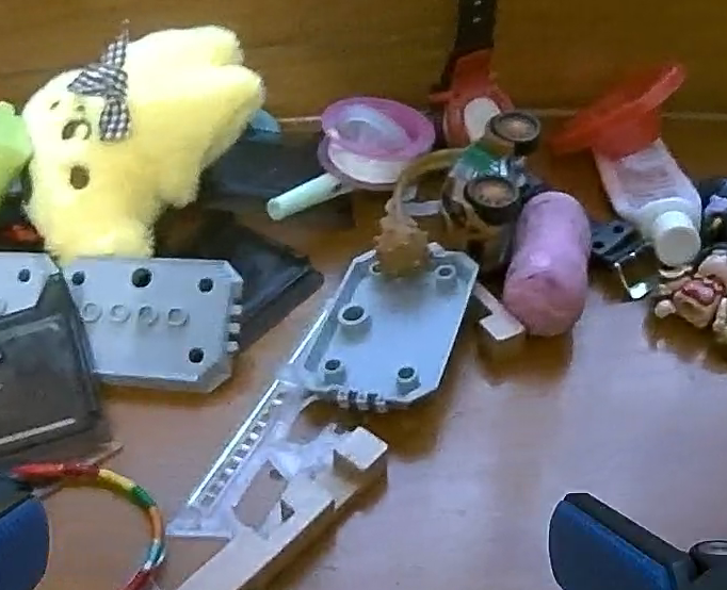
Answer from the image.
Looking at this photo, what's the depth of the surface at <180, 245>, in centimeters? 29.5cm.
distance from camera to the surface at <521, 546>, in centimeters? 20.9cm.
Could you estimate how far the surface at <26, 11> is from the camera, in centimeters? 32.9cm.
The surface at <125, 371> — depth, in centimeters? 24.8cm.
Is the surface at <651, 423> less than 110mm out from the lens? Nope.
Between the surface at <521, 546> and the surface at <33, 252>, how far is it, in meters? 0.205m.
